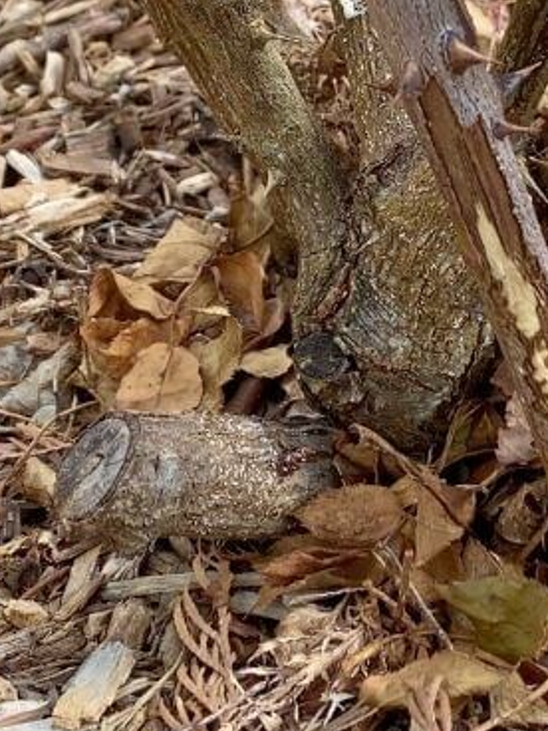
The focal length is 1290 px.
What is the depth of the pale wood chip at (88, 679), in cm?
33.2
